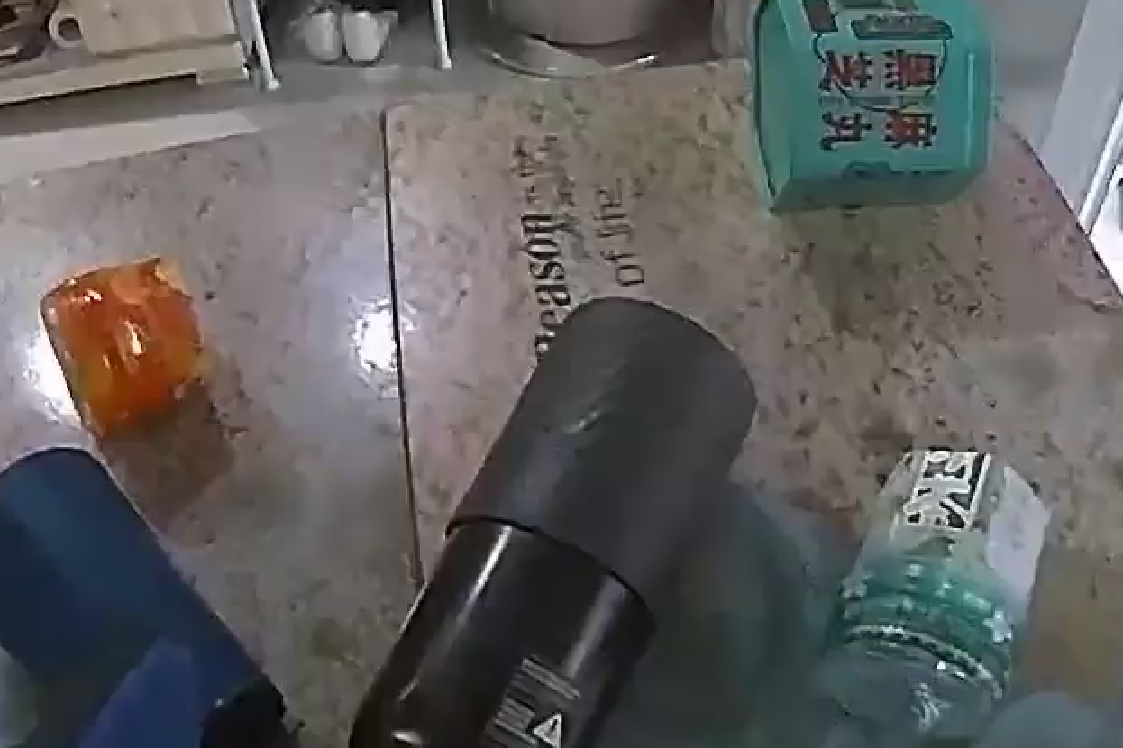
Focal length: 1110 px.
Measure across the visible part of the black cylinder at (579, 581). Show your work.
True size ≈ 6.9 cm
Edges: (453, 520), (652, 617)
Size in pixels = √((652 − 453)² + (617 − 520)²) = 221 px
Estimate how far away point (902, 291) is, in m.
0.495
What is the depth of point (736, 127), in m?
0.566
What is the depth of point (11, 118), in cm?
173.0
